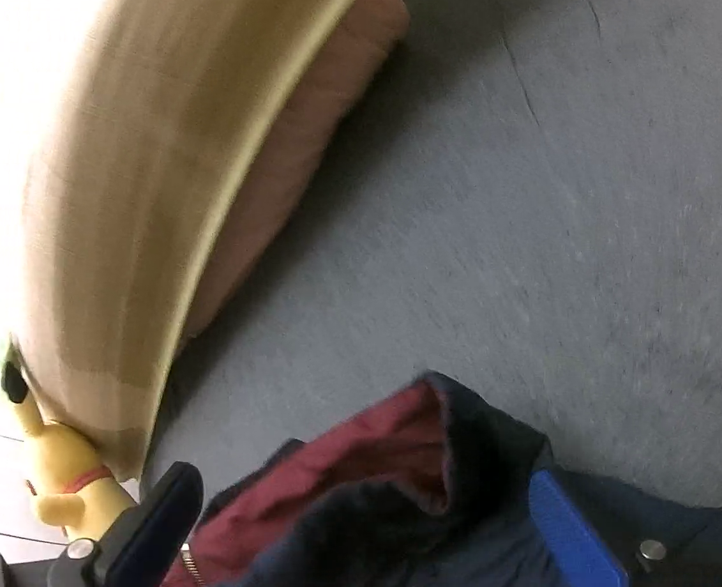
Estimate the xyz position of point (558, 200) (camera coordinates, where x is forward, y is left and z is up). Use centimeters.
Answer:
(18.4, -10.3, 5.1)

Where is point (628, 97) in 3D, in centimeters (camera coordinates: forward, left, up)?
(16.3, -14.8, 11.7)

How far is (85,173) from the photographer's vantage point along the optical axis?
0.21 meters

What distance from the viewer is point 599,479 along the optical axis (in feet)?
0.41

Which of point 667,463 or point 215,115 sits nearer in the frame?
point 667,463

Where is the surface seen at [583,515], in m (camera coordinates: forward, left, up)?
(0.072, -0.054, -0.051)

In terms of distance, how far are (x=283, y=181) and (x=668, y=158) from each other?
274 millimetres

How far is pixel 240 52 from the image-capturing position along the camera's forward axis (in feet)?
0.62

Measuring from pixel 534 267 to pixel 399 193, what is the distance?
0.436 ft

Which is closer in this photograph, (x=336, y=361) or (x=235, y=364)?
(x=336, y=361)

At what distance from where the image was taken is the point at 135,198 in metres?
0.24

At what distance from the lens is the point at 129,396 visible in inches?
15.01

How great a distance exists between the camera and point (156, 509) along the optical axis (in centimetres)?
7.6

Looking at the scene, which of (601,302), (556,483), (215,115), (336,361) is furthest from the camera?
(336,361)

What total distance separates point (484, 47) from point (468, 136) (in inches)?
4.01

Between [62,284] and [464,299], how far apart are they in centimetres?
31.4

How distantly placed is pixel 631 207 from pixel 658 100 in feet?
0.24

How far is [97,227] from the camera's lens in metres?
0.24

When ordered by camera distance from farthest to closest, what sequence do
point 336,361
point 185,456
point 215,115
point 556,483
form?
point 185,456 > point 336,361 > point 215,115 > point 556,483

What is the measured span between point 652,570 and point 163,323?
0.37 meters

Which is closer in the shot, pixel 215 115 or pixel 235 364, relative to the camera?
pixel 215 115

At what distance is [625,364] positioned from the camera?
13.5 centimetres

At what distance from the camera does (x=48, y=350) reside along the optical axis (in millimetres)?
313
